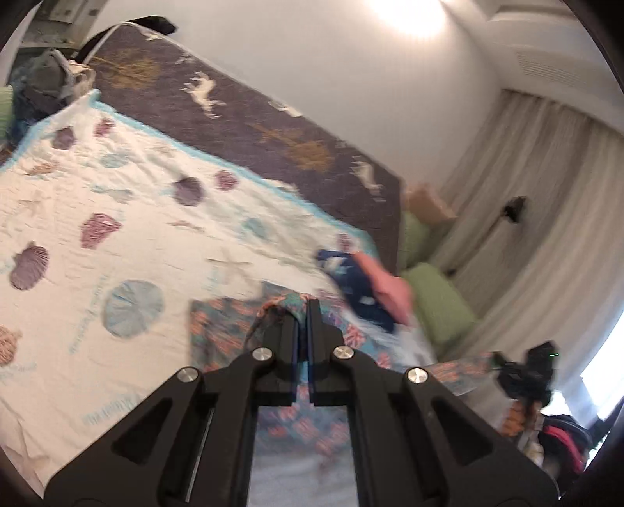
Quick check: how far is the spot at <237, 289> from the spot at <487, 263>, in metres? 1.464 m
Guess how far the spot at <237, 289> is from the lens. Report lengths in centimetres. 43.1 cm
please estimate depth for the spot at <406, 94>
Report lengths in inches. 47.1 in
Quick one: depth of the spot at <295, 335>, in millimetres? 95 mm
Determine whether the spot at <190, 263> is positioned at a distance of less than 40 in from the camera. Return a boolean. True
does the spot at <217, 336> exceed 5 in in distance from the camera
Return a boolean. True
